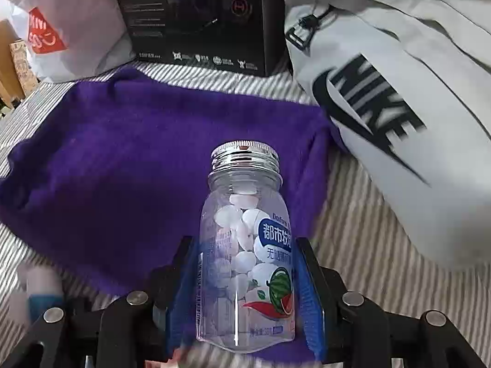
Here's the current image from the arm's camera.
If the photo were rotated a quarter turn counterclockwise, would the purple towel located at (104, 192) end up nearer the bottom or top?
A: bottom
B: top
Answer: A: bottom
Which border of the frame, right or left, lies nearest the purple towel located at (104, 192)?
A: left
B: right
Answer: A: left
